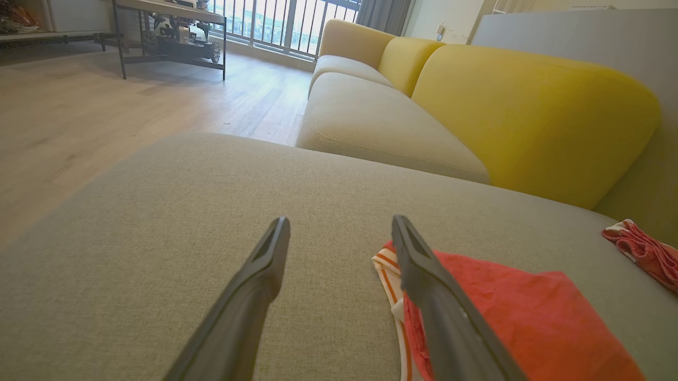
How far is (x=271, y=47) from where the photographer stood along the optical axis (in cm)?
359.4

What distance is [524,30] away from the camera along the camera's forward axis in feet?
4.005

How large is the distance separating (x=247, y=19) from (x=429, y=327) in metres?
4.369

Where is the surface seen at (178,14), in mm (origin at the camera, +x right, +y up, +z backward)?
(-1038, 1212, -1607)

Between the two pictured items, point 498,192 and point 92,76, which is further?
point 92,76

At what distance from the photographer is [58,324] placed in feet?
0.520

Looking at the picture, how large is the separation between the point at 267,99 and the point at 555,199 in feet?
6.297

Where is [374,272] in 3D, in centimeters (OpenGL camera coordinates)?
(3.4, -6.8, -25.0)

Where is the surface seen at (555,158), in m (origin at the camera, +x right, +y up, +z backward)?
(0.577, 0.117, -0.673)

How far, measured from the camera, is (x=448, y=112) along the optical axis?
1.150 metres

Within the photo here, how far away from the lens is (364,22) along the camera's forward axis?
10.838 ft

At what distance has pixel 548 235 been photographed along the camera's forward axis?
0.389 metres

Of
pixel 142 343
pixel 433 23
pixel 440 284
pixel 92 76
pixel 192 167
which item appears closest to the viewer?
pixel 440 284

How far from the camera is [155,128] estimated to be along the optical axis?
3.867ft

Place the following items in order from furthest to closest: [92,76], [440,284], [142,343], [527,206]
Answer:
1. [92,76]
2. [527,206]
3. [142,343]
4. [440,284]

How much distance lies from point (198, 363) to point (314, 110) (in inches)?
33.73

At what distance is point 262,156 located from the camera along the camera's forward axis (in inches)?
15.93

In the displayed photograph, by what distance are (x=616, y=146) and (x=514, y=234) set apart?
0.584 meters

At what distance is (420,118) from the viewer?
1.021 m

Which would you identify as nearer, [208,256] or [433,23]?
[208,256]

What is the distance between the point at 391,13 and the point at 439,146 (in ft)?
11.029

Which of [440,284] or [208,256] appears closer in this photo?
[440,284]

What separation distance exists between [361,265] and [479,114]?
0.921m
